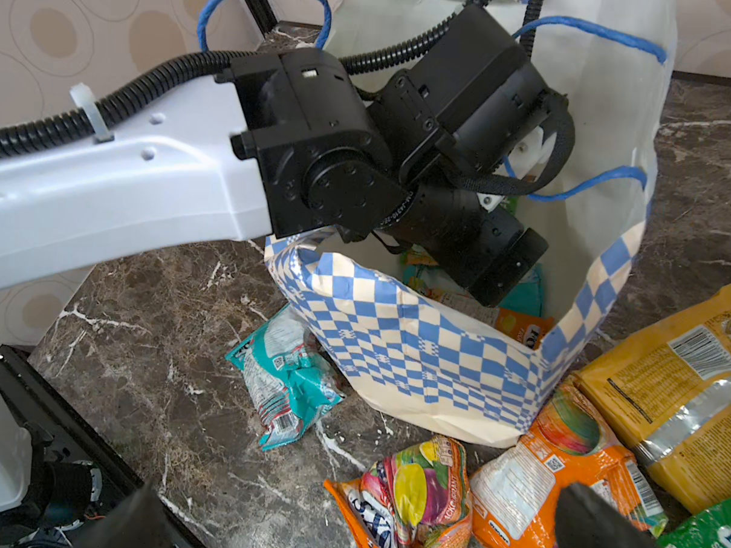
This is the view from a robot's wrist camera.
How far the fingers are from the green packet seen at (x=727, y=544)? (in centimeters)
33.8
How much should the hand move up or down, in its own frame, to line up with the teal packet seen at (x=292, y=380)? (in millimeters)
188 down
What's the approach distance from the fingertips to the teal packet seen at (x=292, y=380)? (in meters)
0.270
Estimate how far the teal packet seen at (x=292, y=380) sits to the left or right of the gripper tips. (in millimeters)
73 left
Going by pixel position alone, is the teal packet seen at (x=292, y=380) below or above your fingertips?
above
